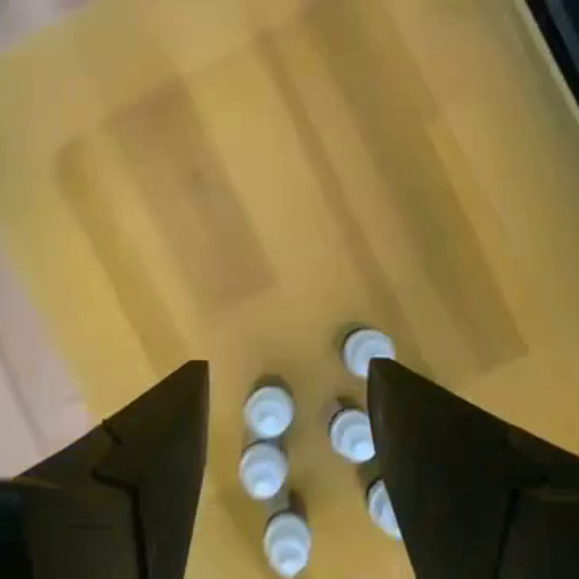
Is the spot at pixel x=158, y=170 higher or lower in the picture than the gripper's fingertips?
Higher
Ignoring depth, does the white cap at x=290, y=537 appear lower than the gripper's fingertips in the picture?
Yes
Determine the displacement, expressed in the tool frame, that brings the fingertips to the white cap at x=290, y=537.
0.3 in to the right, 3.8 in down, 2.2 in forward
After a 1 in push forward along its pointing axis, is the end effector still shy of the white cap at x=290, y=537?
Yes
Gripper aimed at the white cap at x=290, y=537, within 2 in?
No
